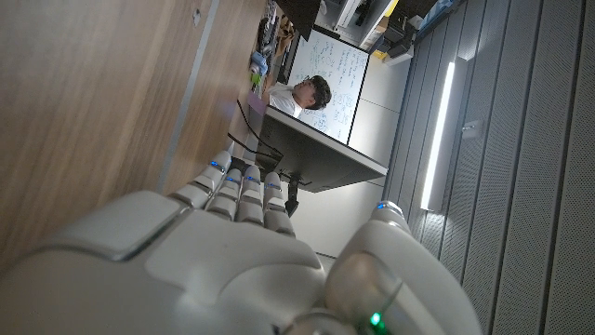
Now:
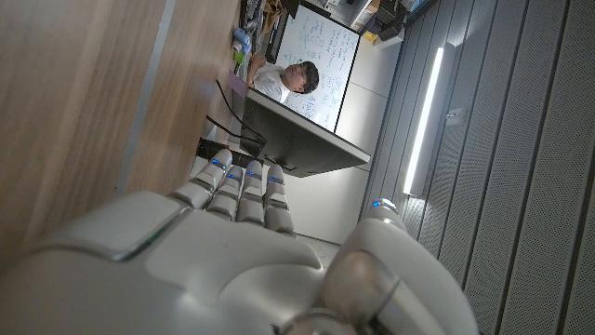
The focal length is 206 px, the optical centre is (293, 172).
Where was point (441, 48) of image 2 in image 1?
[452, 63]
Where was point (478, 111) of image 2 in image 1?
[496, 122]
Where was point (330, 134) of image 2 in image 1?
[343, 146]
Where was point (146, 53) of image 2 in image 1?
[185, 75]
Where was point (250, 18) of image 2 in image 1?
[266, 42]
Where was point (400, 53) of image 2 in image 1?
[410, 69]
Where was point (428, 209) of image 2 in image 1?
[448, 225]
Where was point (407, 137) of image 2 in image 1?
[422, 150]
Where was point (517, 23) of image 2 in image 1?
[530, 34]
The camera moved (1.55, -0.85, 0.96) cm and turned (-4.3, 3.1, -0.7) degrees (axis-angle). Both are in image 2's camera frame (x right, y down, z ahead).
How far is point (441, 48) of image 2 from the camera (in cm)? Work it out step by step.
Match in image 1: (452, 63)
Lens distortion: small, but non-square pixels can throw off triangulation
Estimated depth ~ 177.0 cm
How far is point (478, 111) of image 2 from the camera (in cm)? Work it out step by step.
Match in image 1: (496, 122)
Lens distortion: small
With the camera's turn undone = (496, 122) rotated by (4.3, -3.1, 0.7) degrees = (480, 111)
Shift in x = 480 - 478 = 2 px, too small to triangulate
Estimated depth ~ 145.8 cm
